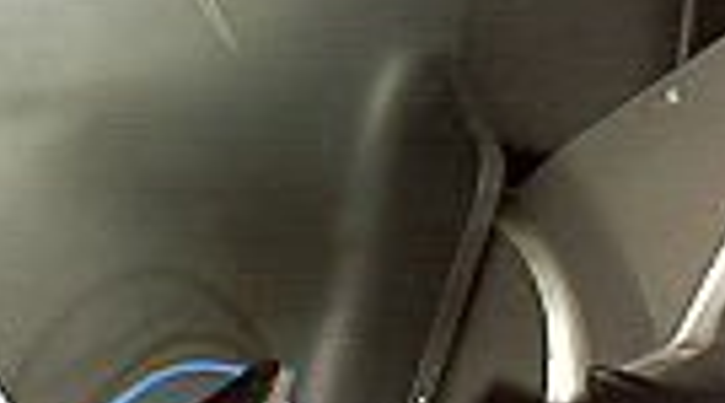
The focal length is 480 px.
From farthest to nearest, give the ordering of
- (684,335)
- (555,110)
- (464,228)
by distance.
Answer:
1. (555,110)
2. (464,228)
3. (684,335)

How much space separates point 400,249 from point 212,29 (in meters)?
0.112

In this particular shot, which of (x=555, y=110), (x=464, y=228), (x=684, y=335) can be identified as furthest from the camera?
(x=555, y=110)

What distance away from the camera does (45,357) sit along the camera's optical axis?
0.171m

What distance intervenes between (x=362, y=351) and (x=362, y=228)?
0.176 ft

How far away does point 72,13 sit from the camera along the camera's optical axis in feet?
0.513

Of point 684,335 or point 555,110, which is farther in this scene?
point 555,110

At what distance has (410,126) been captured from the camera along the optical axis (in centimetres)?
20.1

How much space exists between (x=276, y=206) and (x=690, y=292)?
14.0 cm

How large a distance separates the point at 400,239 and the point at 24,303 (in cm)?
14.1

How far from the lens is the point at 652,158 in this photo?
0.490 feet

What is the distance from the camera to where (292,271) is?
0.203 meters

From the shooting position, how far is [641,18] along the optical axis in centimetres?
29.8

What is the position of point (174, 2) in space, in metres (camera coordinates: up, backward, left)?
(0.072, -0.169, 0.068)

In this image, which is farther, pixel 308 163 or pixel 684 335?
pixel 308 163

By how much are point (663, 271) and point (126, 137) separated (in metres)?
0.179

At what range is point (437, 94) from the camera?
0.651 feet

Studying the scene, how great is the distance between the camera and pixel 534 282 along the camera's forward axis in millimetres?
169

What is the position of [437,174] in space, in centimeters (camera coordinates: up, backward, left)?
(1.1, -19.1, -2.9)

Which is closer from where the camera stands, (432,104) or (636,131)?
(636,131)

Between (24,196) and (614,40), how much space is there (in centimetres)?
31.4

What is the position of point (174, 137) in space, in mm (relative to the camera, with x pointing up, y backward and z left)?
(24, -176, 70)

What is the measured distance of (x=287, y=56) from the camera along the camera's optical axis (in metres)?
0.188
